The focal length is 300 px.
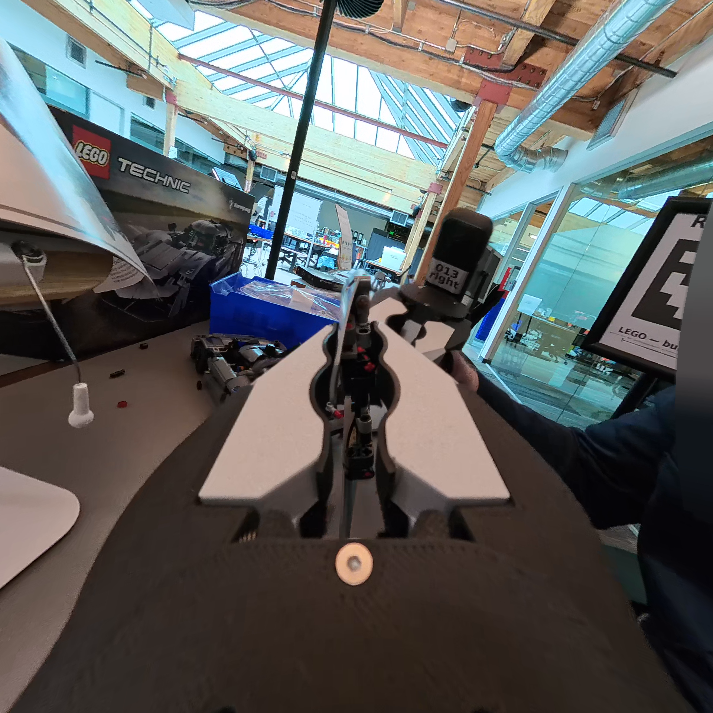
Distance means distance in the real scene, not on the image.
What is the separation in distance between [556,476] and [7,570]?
281mm

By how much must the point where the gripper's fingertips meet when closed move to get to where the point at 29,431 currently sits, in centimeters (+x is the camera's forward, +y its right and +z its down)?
(10.8, -28.3, 8.0)

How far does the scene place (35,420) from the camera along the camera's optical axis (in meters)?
0.271

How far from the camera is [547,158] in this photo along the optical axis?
387.9cm

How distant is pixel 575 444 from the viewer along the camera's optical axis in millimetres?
412

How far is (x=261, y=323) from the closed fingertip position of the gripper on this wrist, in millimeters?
409

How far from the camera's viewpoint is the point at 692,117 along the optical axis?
2.159 meters

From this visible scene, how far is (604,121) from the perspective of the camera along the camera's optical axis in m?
3.193

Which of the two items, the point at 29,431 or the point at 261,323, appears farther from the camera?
the point at 261,323

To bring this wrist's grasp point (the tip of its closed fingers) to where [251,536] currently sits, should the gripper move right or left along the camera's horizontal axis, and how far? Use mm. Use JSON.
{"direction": "left", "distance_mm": 21}

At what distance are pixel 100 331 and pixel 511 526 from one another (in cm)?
49.9

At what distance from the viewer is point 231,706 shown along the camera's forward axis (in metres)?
0.037

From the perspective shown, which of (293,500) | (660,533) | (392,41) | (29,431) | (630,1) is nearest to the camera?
(293,500)

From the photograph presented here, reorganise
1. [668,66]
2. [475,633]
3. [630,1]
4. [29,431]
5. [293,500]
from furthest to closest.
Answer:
[668,66], [630,1], [29,431], [293,500], [475,633]

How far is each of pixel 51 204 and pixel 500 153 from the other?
475.4 cm

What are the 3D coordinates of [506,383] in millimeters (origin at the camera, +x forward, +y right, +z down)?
(3732, 1870, 336)

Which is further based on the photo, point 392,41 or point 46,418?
point 392,41

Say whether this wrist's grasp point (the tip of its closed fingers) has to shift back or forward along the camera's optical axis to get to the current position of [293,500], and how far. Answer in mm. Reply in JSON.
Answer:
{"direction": "back", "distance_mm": 84}

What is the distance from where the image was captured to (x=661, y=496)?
0.320m

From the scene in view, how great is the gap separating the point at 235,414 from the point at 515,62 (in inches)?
181.07

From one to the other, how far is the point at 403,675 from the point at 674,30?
179.37 inches

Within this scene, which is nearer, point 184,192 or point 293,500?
point 293,500

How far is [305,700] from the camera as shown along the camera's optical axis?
1.45 inches

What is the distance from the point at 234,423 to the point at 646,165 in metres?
4.613

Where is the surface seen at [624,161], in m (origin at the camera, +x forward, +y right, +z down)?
(2.756, 2.465, -1.798)

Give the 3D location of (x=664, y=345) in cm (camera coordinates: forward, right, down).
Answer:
(57.0, 58.7, -2.2)

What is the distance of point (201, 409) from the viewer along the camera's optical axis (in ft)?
1.172
